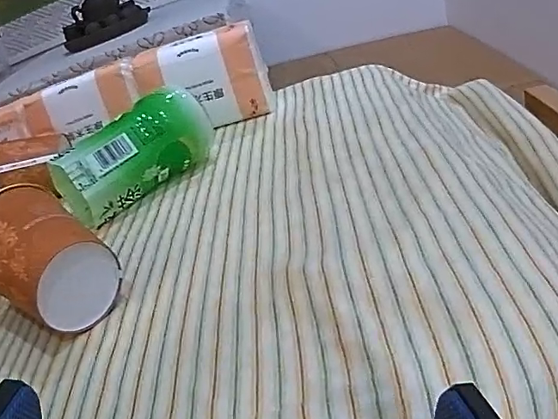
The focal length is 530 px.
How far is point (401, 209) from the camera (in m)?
0.283
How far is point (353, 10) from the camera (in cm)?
169.8
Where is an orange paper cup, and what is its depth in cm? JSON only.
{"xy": [29, 249], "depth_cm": 26.1}
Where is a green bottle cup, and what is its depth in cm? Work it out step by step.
Pixel: (163, 133)
Opposite edges: (112, 122), (155, 189)
Size in the image = sqrt((155 - 112)^2 + (189 - 122)^2) = 80 px
Real size ≈ 5.9 cm
Distance = focal length * real size / size in the image = 530 * 5.9 / 80 = 39.1 cm
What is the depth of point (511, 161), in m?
0.326
